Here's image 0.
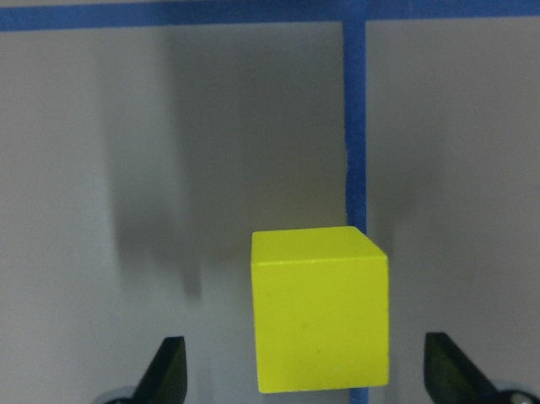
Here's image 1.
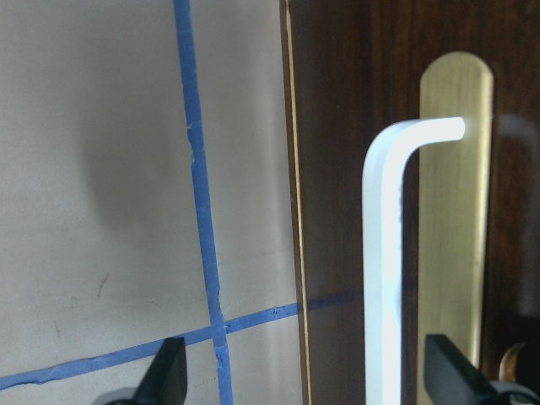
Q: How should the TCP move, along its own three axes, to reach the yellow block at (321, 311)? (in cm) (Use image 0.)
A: 0.6 centimeters right, 2.0 centimeters up and 1.5 centimeters back
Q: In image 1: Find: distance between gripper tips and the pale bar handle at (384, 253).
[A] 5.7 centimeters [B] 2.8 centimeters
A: [A]
